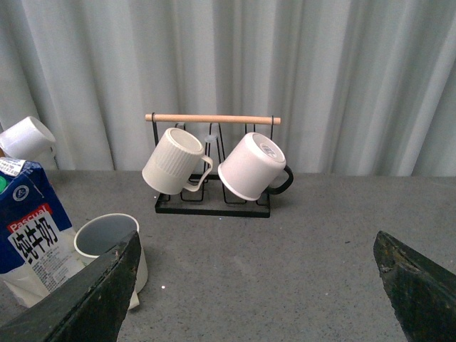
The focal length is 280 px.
**Question:** What's the fingertip-to-target distance if the target is the cup located at (174, 158)? Answer in a sentence.
**Answer:** From the end effector fingertips to the cup located at (174, 158) it is 391 mm.

